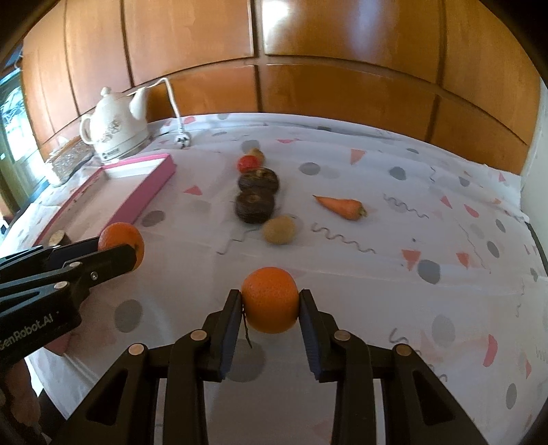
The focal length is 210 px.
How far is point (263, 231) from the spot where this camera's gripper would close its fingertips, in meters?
0.074

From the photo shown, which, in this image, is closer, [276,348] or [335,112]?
[276,348]

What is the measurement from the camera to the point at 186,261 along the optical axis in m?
0.177

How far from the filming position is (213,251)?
18.5 cm

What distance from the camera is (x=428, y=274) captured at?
0.521 feet

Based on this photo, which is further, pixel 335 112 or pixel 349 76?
pixel 335 112

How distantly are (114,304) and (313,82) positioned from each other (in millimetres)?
475

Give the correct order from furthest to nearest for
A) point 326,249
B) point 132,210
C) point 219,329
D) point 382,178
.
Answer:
point 382,178 → point 132,210 → point 326,249 → point 219,329

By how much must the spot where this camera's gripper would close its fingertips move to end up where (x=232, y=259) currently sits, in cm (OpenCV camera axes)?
(-3.2, -1.8, 4.9)

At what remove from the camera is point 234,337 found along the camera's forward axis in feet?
0.294

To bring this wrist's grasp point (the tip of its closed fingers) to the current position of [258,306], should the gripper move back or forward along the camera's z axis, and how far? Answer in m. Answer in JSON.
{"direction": "back", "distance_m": 0.022}

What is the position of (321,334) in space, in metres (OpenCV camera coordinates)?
(0.021, 0.039, 0.078)

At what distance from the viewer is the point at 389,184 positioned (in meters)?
0.253

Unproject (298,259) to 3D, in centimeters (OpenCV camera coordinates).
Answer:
(2.5, 1.8, 17.9)

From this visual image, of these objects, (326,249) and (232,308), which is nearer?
(232,308)

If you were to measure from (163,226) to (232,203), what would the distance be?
0.269 ft

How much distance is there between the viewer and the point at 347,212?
8.11 inches

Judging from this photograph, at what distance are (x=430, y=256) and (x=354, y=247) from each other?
0.090 meters

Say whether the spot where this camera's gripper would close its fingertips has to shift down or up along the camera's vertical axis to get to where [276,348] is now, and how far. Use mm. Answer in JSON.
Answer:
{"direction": "down", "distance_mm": 36}

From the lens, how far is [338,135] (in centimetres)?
34.7

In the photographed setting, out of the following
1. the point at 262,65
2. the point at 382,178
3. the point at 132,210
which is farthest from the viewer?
the point at 262,65

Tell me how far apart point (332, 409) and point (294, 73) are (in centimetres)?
49.8

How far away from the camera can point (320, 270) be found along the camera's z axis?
6.73 inches

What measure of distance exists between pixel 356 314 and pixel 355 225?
98 millimetres

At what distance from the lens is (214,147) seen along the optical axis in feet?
1.049

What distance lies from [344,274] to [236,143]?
25.8 centimetres

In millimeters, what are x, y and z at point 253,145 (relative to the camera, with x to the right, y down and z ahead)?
(-24, -143, 300)
